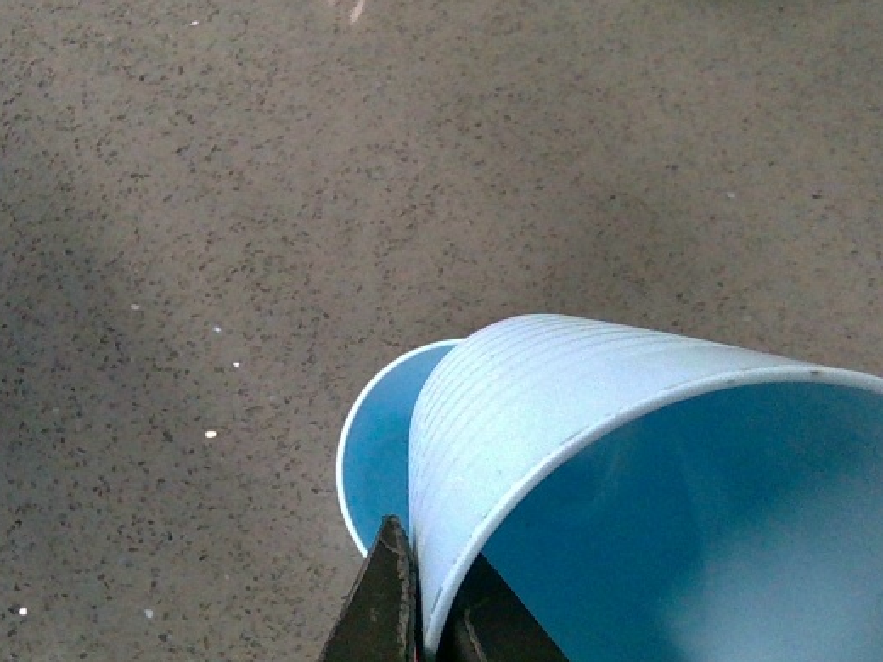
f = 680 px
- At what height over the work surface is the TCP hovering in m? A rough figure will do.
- 0.16 m.
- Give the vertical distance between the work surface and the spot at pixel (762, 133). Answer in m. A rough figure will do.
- 0.00 m.
